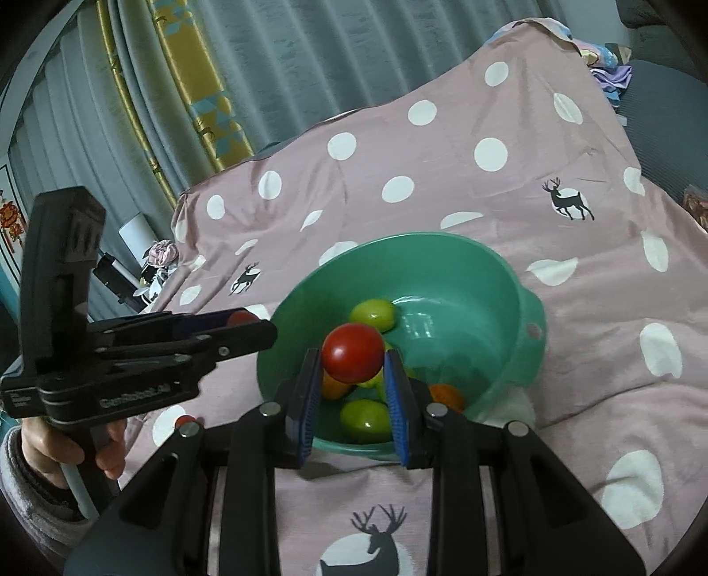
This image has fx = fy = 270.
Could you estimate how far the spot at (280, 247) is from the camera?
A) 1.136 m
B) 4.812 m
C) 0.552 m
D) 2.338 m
C
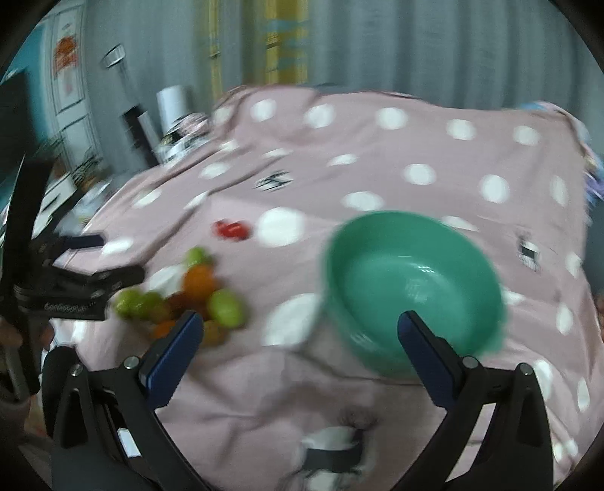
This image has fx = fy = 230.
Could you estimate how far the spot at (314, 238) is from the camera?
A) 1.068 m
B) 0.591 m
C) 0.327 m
C
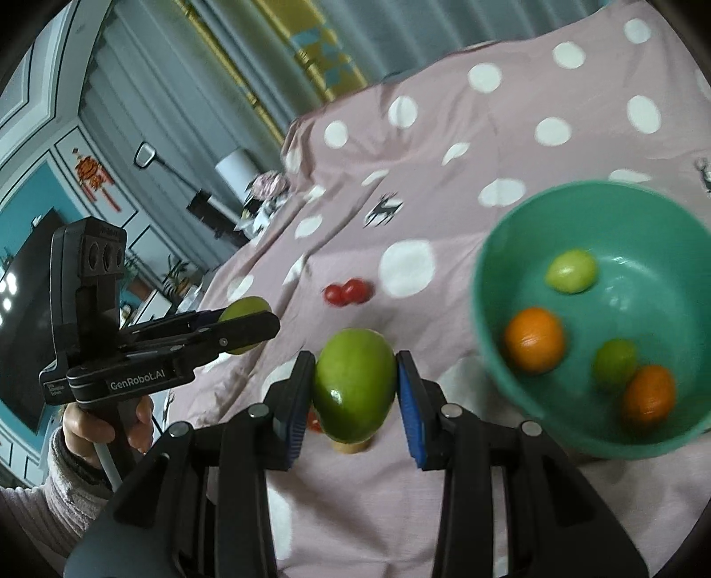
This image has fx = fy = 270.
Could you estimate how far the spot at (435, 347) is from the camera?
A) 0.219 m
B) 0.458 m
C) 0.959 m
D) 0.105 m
A
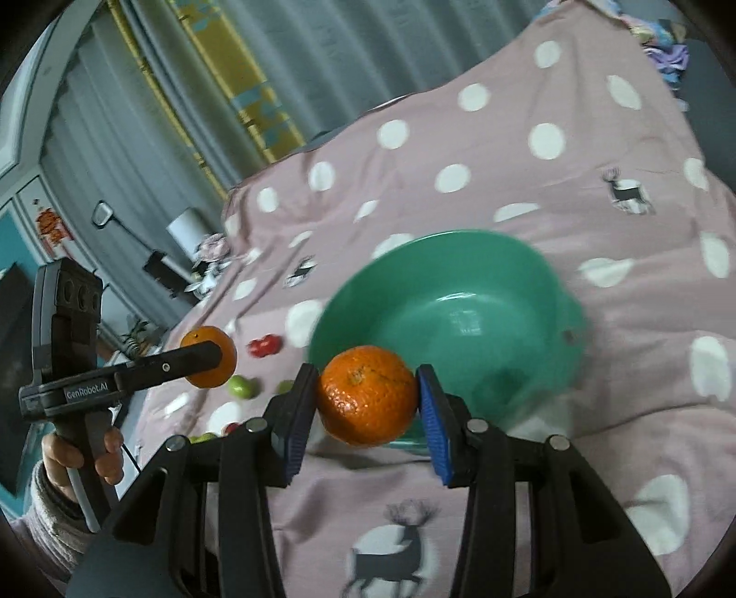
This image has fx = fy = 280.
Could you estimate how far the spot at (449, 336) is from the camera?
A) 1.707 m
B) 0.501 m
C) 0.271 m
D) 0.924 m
C
